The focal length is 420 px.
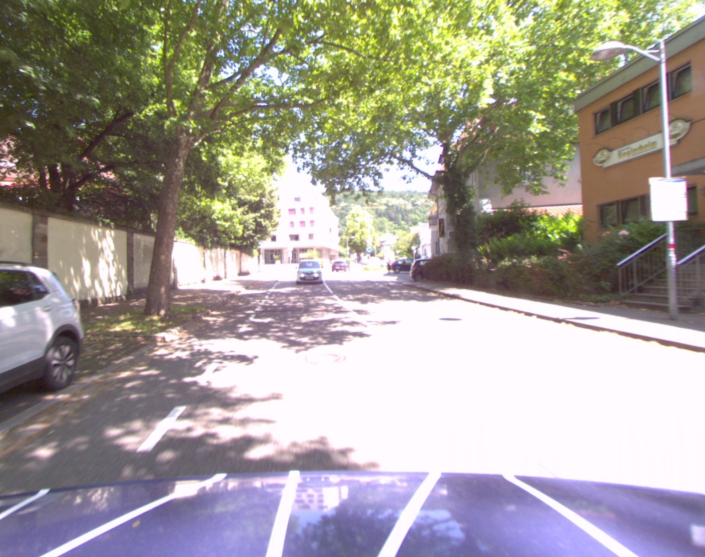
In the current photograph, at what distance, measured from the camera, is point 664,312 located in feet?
36.3

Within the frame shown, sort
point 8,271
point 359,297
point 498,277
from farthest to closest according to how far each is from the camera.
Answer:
point 359,297, point 498,277, point 8,271

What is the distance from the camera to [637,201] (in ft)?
48.4

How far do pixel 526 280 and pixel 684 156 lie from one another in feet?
17.3

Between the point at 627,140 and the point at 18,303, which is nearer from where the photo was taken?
the point at 18,303

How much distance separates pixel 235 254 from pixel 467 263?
20728mm

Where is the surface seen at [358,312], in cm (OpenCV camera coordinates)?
(7, 109, 1357)

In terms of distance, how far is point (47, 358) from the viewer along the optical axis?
14.7 feet

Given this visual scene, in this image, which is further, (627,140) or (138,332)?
(627,140)

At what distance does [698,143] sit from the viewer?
12677 millimetres

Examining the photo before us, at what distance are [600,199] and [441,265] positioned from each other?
27.5 feet

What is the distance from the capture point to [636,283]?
11957mm

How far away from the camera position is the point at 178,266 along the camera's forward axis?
21.0 meters

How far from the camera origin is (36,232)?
956 centimetres

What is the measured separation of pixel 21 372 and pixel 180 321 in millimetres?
6479

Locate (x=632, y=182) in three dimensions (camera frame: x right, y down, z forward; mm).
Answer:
(8904, -3163, 14917)

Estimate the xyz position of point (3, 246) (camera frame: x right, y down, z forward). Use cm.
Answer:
(-807, -73, 851)

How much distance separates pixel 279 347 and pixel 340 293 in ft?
42.9

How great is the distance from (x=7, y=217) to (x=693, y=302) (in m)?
15.7

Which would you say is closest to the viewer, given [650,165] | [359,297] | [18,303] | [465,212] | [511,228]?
[18,303]

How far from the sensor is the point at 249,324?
1092cm

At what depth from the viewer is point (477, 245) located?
70.7 ft

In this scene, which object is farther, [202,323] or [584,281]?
[584,281]
